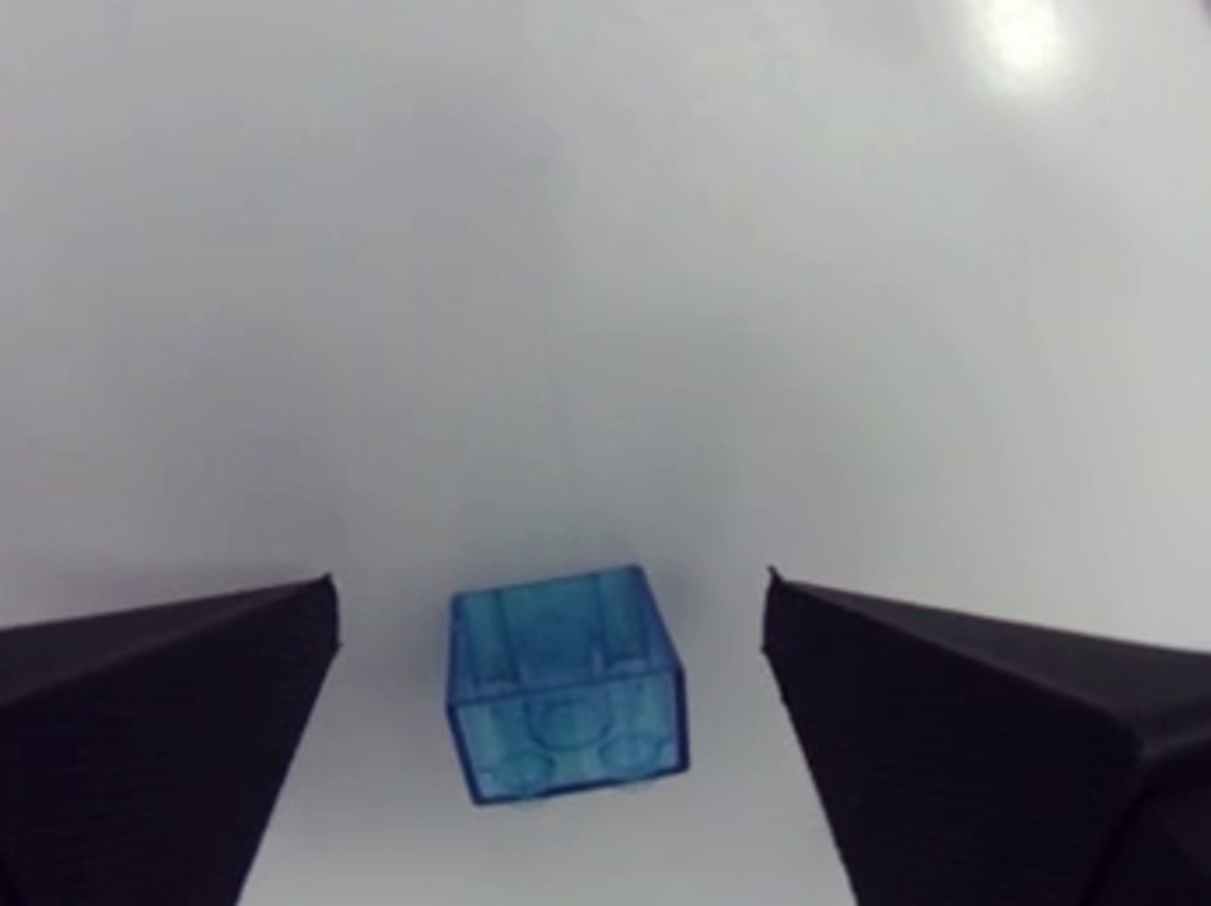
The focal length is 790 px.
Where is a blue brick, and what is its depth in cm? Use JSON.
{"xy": [568, 715], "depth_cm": 9.8}
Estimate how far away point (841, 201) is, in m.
0.116
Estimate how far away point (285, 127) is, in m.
0.107
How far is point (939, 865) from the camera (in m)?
0.060
